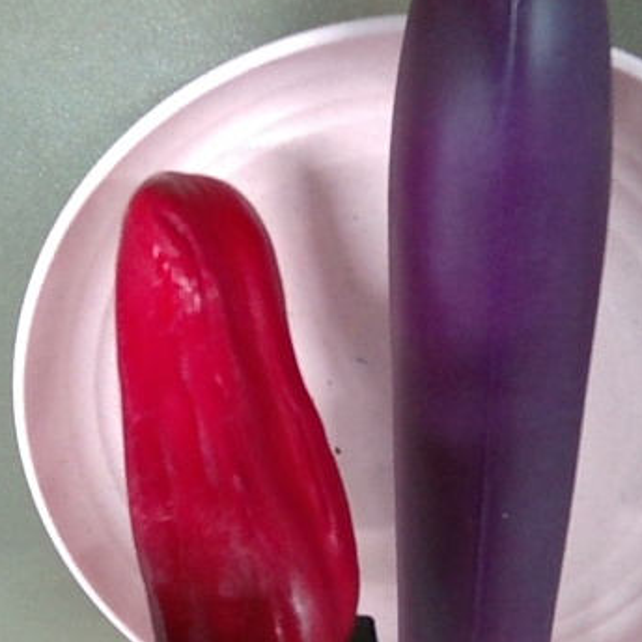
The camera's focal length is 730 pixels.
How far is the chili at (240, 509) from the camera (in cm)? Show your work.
Real size: about 3.6 cm
Endpoints: (133, 528), (344, 492)
Apparent size = sqrt((344 - 133)^2 + (528 - 492)^2) = 214 px
Depth = focal length * real size / apparent size = 730 * 3.6 / 214 = 12.3 cm
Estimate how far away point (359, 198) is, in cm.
17.0
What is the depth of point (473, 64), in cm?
10.7
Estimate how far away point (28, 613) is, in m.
0.252
